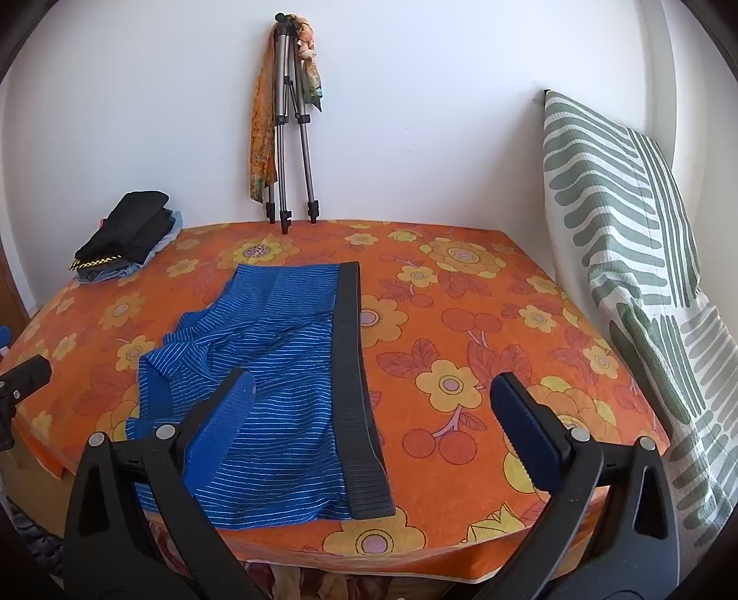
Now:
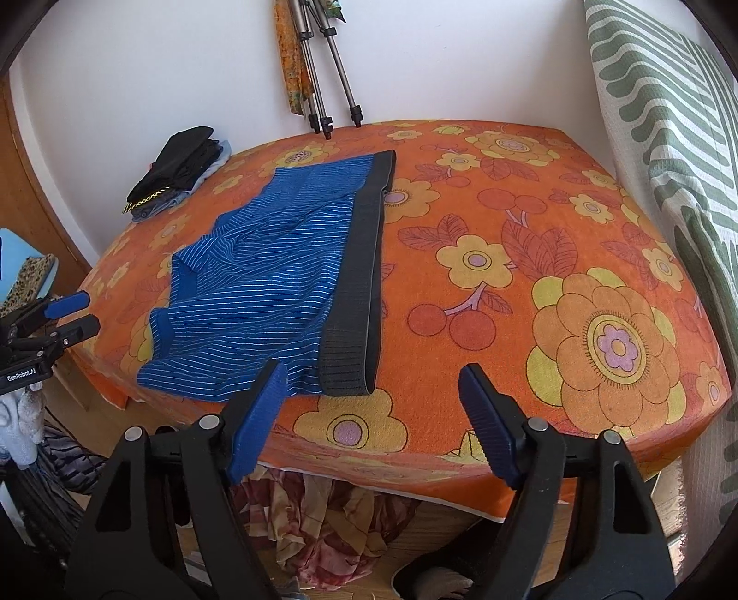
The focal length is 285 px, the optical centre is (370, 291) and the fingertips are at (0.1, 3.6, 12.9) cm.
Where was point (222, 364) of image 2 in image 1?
[230, 493]
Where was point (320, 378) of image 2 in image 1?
[351, 508]
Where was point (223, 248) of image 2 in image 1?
[196, 357]
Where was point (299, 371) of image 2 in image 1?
[325, 503]
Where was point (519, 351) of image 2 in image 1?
[496, 459]
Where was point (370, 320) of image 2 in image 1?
[373, 448]
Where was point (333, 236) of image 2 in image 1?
[316, 360]
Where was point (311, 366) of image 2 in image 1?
[338, 499]
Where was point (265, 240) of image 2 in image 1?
[243, 355]
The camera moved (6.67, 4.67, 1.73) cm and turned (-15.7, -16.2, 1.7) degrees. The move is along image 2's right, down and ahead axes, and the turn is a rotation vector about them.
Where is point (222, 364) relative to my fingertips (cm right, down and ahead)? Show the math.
Match in image 1: (230, 493)
Lens distortion: too large to triangulate
Depth ≈ 19.3 cm
Right of the camera ≈ -11.5 cm
Down from the camera ≈ 5.7 cm
From the fingertips = (right, down, depth) − fingertips = (-11.5, 5.7, 19.3) − (0.1, 3.6, 12.9) = (-11.6, 2.1, 6.4) cm
Between the fingers? no
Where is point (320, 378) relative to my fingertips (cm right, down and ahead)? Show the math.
Match in image 1: (351, 508)
Lens distortion: large, but it has little effect on this depth
Corrected for the turn = (351, 508) rotated by (15.7, 16.2, -1.7) degrees = (435, 406)
Disparity in x = 435 − 320 = 115 px
Pixels from centre = 435 − 370 = 65 px
Depth = (focal length × move right − pixels from centre × move ahead) ÷ disparity = (285 × 6.67 − 65 × 1.73) ÷ 115 = (1900.95 − 112.45) ÷ 115 = 1788.5 ÷ 115 = 15.6 cm
Right of the camera ≈ -2.9 cm
Down from the camera ≈ 5.0 cm
From the fingertips = (right, down, depth) − fingertips = (-2.9, 5.0, 15.6) − (0.1, 3.6, 12.9) = (-3.0, 1.4, 2.7) cm
Between the fingers? no
